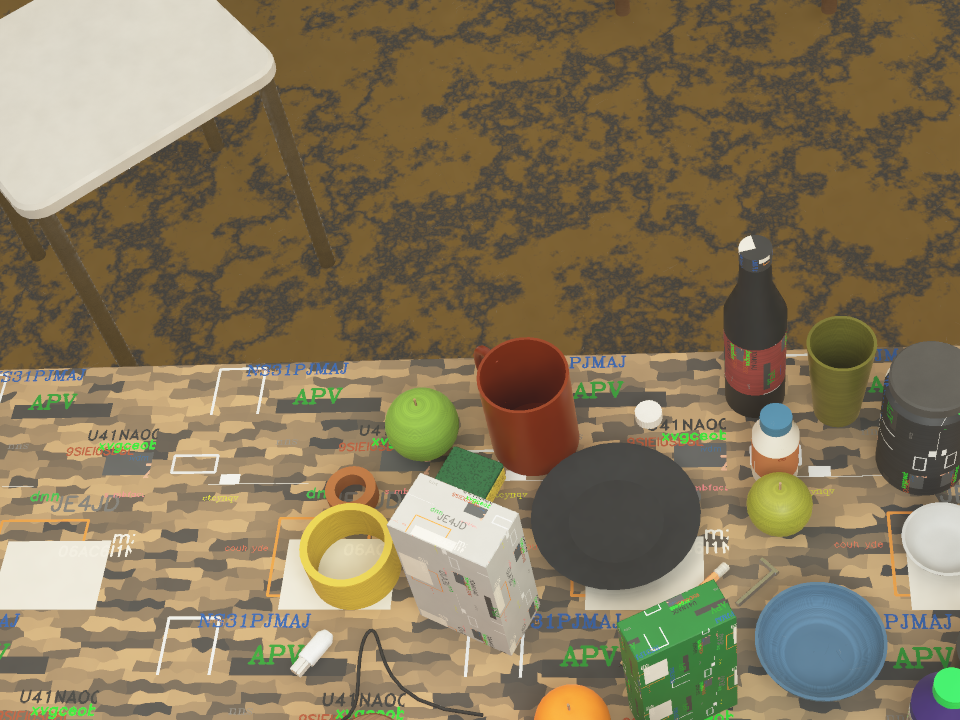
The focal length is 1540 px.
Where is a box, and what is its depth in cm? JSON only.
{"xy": [465, 562], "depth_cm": 131.1}
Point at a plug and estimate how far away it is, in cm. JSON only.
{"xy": [312, 652], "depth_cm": 145.3}
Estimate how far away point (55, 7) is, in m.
2.424
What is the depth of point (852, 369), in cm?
143.7
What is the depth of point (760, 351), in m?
1.460
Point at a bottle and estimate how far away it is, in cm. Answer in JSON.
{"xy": [775, 442], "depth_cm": 144.2}
